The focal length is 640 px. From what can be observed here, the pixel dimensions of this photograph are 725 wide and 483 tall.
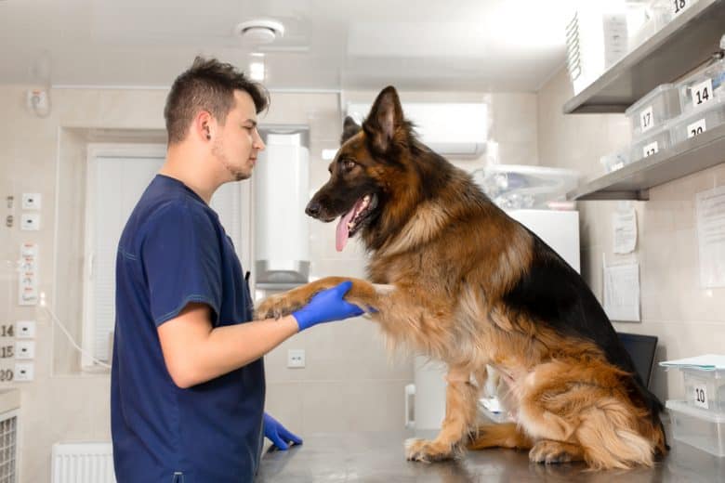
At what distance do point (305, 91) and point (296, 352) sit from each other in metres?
1.74

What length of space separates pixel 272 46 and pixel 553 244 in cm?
188

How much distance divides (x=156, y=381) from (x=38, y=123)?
135 inches

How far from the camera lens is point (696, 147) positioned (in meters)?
1.77

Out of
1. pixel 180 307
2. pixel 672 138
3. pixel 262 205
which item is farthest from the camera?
pixel 262 205

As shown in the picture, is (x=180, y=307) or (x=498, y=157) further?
(x=498, y=157)

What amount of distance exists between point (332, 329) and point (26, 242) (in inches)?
81.2

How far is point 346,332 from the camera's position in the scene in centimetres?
420

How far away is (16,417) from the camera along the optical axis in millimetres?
4012

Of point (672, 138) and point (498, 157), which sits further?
point (498, 157)

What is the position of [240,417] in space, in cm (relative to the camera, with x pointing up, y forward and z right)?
(-42, 152, -29)

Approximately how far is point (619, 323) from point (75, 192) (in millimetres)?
3583

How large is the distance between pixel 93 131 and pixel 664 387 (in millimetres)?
3799

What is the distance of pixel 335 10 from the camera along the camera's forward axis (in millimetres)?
3154

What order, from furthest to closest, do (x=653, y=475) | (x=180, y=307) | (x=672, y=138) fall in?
(x=672, y=138)
(x=653, y=475)
(x=180, y=307)

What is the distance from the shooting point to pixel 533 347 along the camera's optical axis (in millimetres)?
1786

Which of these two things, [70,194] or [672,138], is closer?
[672,138]

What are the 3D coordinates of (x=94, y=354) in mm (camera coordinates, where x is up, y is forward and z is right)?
(-786, 4473, -1865)

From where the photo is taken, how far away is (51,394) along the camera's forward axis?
4.08 m

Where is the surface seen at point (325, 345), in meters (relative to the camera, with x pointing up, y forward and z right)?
(-0.68, 4.18, -0.24)

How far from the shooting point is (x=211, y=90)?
1613mm

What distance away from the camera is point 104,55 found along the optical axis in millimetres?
3689

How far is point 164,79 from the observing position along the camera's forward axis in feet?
13.6
